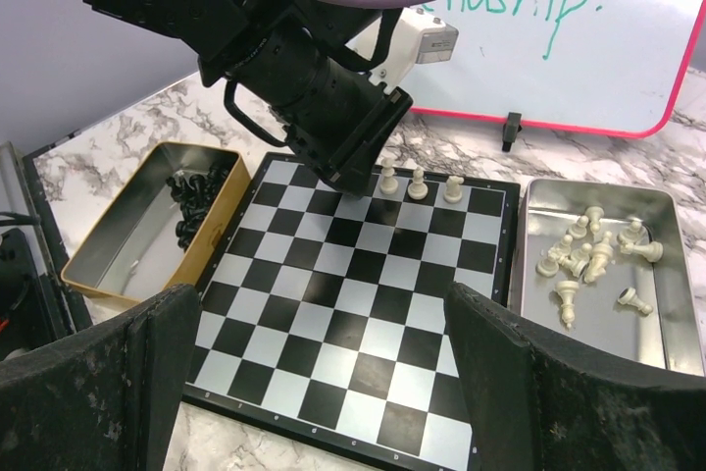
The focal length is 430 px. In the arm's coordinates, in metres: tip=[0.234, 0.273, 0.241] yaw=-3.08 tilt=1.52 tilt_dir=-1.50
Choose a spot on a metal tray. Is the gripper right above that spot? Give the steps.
Metal tray: pixel (654, 340)
Spot straight below the gripper: (366, 432)
Error right in the picture ≈ 0.230 m
Error up in the picture ≈ 0.061 m
Picture right, in the arm's axes = (cos(yaw), sin(yaw)) = (cos(-3.08), sin(-3.08)) = (-0.998, -0.062)
Picture up, in the arm's axes = (-sin(yaw), cos(yaw)) = (0.062, -0.998)
Move = error right · picture right + error up · picture up = 0.230 · (-0.998, -0.062) + 0.061 · (0.062, -0.998) = (-0.226, -0.075) m
Target = tip + move = (0.234, 0.273) + (-0.226, -0.075) = (0.008, 0.198) m
Distance to move = √((-0.226)² + (-0.075)²) = 0.238 m
Lined up (within 0.02 m)? 0.238 ≥ 0.02, so no
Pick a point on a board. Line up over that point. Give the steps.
Board: pixel (325, 367)
Spot straight below the gripper: (366, 432)
Error right in the picture ≈ -0.031 m
Error up in the picture ≈ 0.051 m
Picture right, in the arm's axes = (cos(yaw), sin(yaw)) = (cos(-3.08), sin(-3.08)) = (-0.998, -0.062)
Picture up, in the arm's axes = (-sin(yaw), cos(yaw)) = (0.062, -0.998)
Move = error right · picture right + error up · picture up = -0.031 · (-0.998, -0.062) + 0.051 · (0.062, -0.998) = (0.034, -0.049) m
Target = tip + move = (0.234, 0.273) + (0.034, -0.049) = (0.268, 0.224) m
Distance to move = √(0.034² + (-0.049)²) = 0.060 m
Lined up to begin with (within 0.02 m)? 0.060 ≥ 0.02, so no
